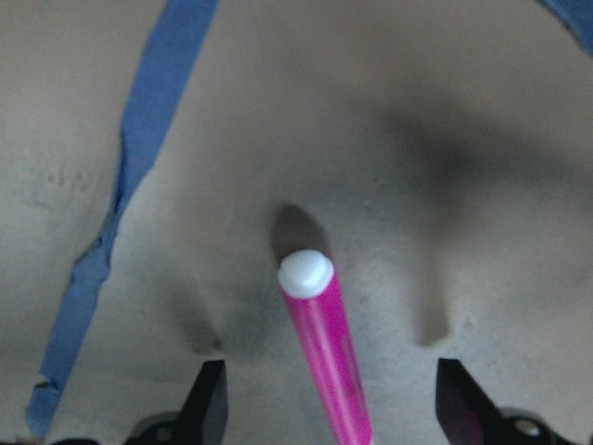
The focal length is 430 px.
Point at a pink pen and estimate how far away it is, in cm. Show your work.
Position in the image: (327, 361)
Endpoints: (304, 355), (352, 343)
Span in pixels = √((352 − 304)² + (355 − 343)²) = 49 px
True span ≈ 1.5 cm
Distance from the camera = focal length × true span ÷ span in pixels = 430 × 1.5 ÷ 49 = 13.2 cm
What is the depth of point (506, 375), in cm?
15.6
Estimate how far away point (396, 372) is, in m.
0.154
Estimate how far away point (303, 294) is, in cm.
11.2
